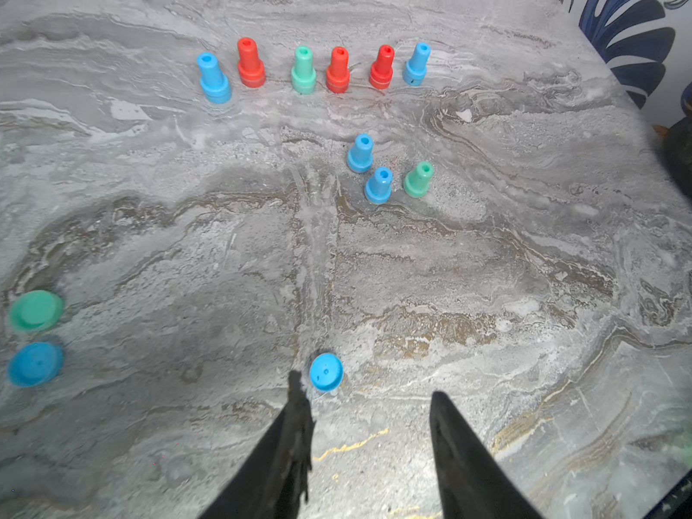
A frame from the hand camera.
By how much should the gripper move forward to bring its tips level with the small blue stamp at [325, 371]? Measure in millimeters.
101 millimeters
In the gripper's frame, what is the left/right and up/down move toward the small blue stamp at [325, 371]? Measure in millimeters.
left by 35 millimeters, then down by 100 millimeters
